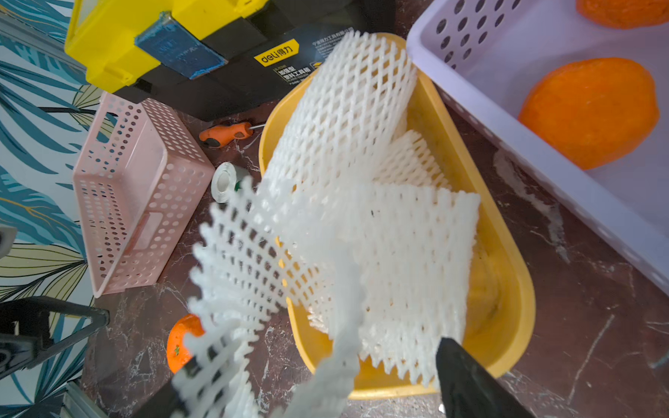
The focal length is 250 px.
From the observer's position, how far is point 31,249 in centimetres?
54.3

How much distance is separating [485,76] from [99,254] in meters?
0.604

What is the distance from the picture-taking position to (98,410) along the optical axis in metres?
0.488

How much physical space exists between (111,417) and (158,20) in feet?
2.077

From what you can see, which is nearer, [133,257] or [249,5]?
[249,5]

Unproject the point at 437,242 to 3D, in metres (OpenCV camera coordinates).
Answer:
(0.054, 0.016, 0.133)

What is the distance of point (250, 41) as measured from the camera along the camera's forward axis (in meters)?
0.216

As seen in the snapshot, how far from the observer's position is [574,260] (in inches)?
6.85

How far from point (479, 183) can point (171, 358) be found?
0.371 metres

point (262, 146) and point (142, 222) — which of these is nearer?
point (262, 146)

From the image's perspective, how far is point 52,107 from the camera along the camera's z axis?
581mm

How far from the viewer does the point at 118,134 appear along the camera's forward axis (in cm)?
54.5

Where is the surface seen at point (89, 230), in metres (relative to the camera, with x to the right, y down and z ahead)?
(-0.449, 0.037, 0.449)

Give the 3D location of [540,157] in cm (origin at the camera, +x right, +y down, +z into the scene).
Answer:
(10.0, -2.3, 12.3)

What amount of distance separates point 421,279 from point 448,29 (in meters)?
0.162

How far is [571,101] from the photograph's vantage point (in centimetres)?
14.9

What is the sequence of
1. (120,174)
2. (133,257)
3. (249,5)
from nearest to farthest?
(249,5), (133,257), (120,174)

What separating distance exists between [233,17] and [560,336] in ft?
1.041

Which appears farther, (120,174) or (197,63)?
(120,174)

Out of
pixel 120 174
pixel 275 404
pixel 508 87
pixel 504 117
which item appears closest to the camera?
pixel 504 117

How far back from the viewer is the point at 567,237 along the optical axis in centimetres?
17.7

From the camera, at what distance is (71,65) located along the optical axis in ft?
1.994

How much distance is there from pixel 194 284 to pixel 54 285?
18.75 inches
